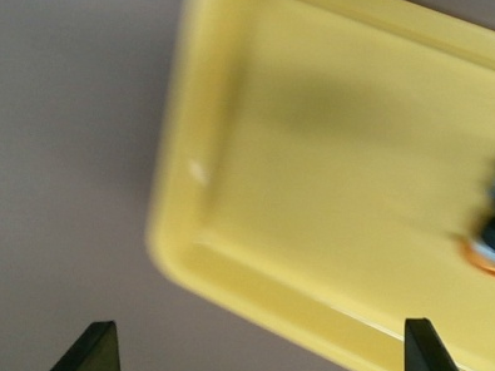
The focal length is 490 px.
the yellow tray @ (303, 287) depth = 39.2 centimetres
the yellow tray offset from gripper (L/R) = 2.1 centimetres right
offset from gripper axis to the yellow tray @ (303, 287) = 2.1 centimetres right; 7.7 centimetres down
